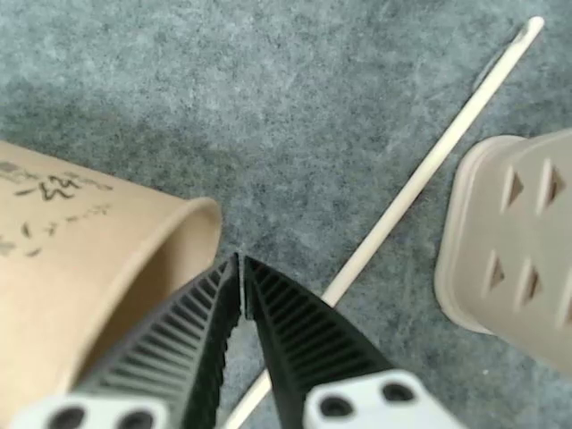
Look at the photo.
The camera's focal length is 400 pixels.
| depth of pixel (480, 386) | 16.1cm |
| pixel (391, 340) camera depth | 15.7cm |
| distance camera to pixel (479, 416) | 16.0cm |
